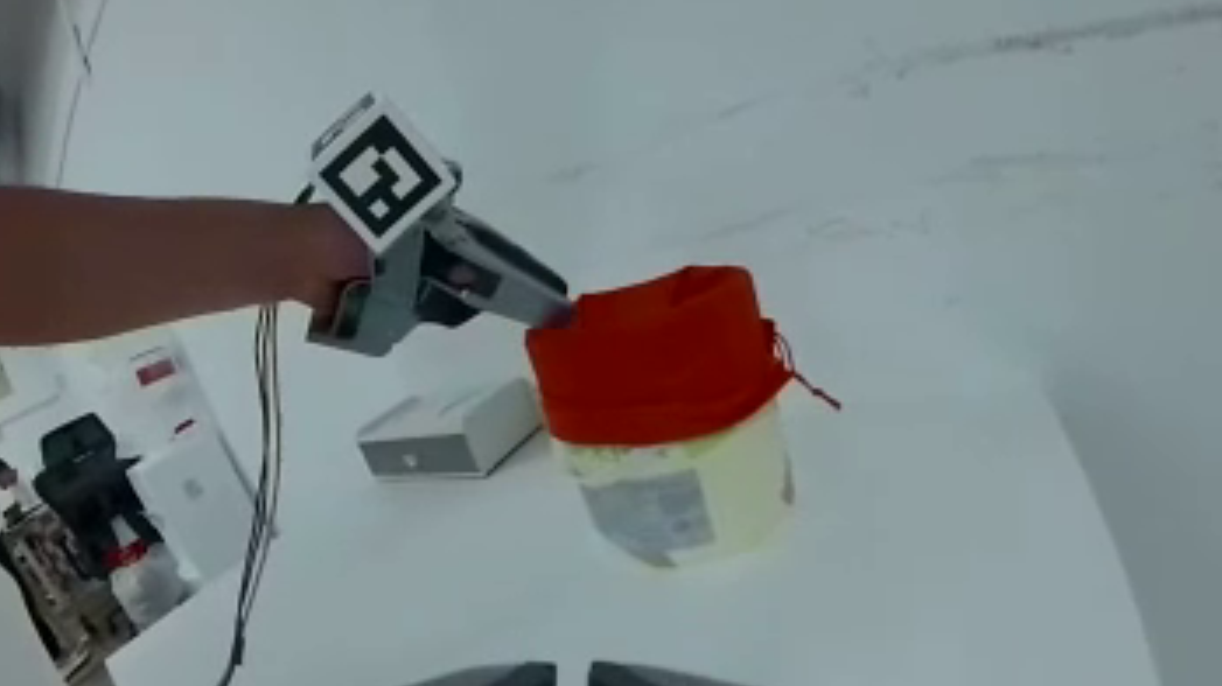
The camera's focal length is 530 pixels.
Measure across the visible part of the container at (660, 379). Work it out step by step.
Actual size ≈ 15.9 cm
Edges: (557, 452), (777, 393)
Size in the image = √((777 - 557)² + (452 - 393)²) = 228 px
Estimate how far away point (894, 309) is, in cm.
45.8
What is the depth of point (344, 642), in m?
0.414
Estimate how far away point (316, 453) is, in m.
1.169
